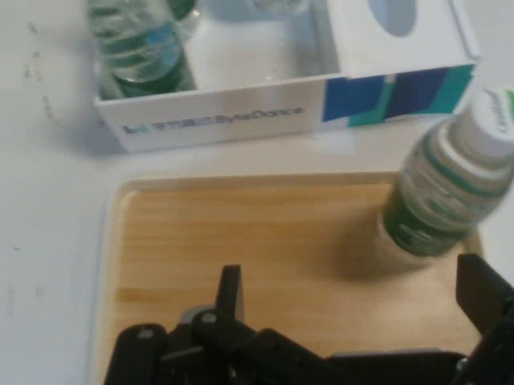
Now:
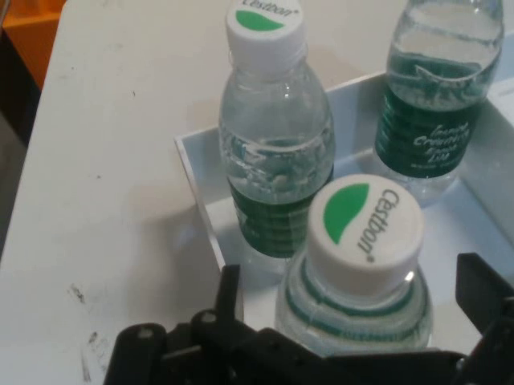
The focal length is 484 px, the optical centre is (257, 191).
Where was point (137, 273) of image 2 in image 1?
[74, 25]
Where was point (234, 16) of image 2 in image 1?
out of view
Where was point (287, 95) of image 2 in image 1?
out of view
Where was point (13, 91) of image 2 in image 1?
out of view
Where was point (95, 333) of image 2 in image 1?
[39, 54]
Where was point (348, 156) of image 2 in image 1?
out of view
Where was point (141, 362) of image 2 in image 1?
on the gripper
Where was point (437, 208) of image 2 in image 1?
[286, 24]
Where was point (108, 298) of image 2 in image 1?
[51, 36]
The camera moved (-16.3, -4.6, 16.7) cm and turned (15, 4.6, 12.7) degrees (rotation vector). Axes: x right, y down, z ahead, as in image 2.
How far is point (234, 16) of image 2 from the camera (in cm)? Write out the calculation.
Match in image 1: out of view, so can't triangulate
Depth ~ 19.2 cm
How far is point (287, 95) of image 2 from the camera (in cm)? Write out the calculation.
Match in image 1: out of view, so can't triangulate
Depth ~ 20.9 cm
